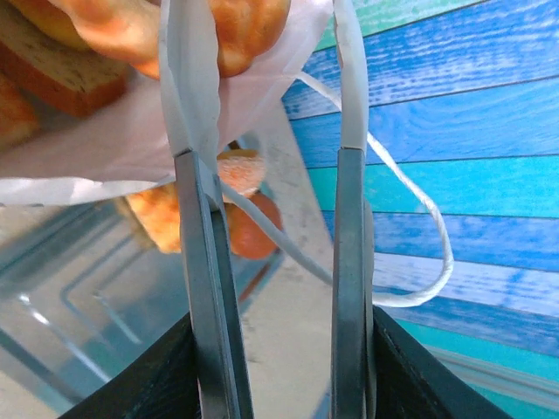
vertical aim offset for the sugared bun located at <255, 22>, gripper frame - up: 7.6 centimetres
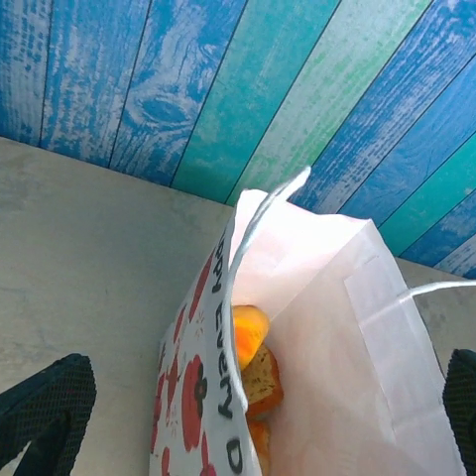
vertical aim offset for the bread located at <261, 377>, gripper frame - down: 22.8 centimetres
